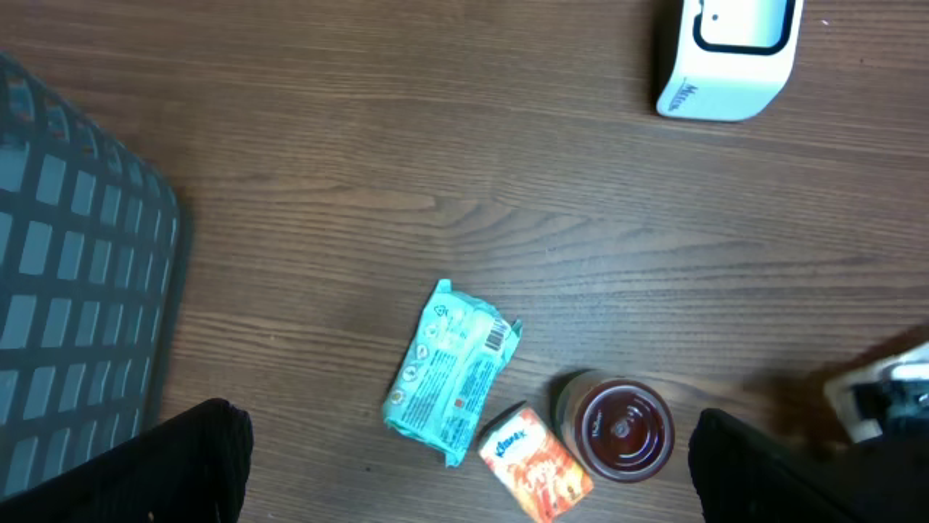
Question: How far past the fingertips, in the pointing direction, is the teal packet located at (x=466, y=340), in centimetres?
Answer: approx. 23.1 centimeters

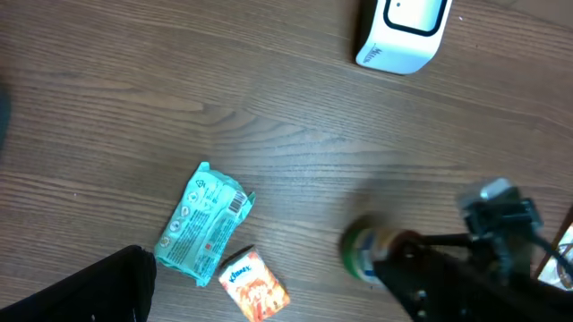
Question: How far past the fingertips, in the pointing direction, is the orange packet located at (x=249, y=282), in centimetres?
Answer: approx. 16.4 centimeters

